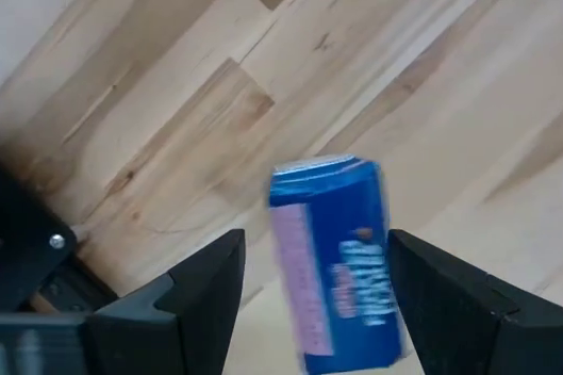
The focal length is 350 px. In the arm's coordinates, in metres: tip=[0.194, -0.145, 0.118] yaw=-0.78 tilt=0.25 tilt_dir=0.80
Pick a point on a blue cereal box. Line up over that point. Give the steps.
Blue cereal box: at (340, 262)
Spot straight below the gripper: (320, 241)
Gap right in the picture ≈ 0.007 m
Gap up in the picture ≈ -0.007 m
Picture right, in the arm's axes = (cos(yaw), sin(yaw)) = (cos(-0.78), sin(-0.78)) = (0.711, -0.703)
Picture up, in the arm's axes = (-sin(yaw), cos(yaw)) = (0.703, 0.711)
Move = gap right · picture right + gap up · picture up = 0.007 · (0.711, -0.703) + (-0.007) · (0.703, 0.711) = (0.000, -0.010) m
Goal = tip + move = (0.194, -0.145) + (0.000, -0.010) = (0.194, -0.155) m
Distance to move = √(0.000² + (-0.010)²) = 0.010 m
Lined up to begin with (within 0.02 m)? 0.010 < 0.02, so yes
